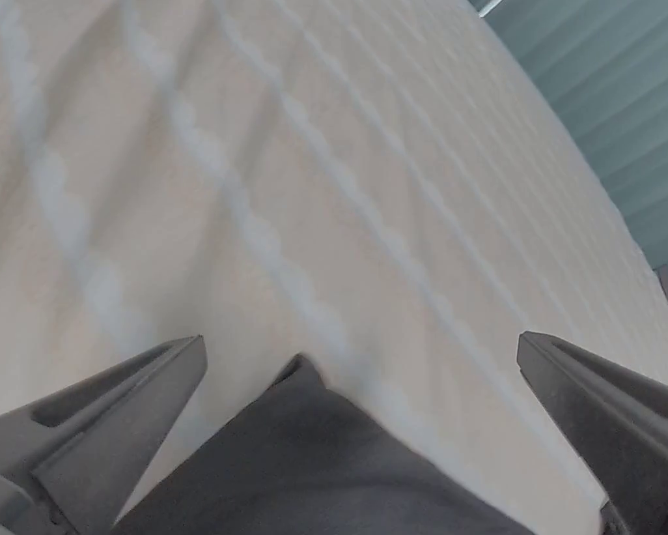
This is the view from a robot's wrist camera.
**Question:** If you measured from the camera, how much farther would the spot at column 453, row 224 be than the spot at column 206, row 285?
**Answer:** Around 126 millimetres.

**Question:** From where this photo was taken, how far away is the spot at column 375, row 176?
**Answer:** Around 237 millimetres.

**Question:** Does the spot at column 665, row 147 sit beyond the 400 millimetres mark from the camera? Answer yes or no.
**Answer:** Yes.

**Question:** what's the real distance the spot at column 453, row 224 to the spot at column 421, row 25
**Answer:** Around 364 millimetres.

